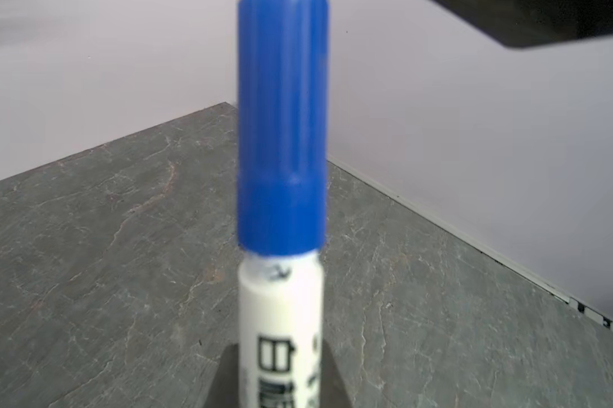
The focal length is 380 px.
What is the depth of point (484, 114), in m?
0.56
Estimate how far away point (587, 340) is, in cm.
44.4
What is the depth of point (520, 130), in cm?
53.2
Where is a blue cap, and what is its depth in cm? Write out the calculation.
Position in the image: (281, 17)
Edge pixels: (239, 122), (326, 122)
Size in the image = 326 - 239 = 87 px
Physical size: about 1.2 cm
Depth = focal length * physical size / size in the image = 380 * 1.2 / 87 = 5.2 cm
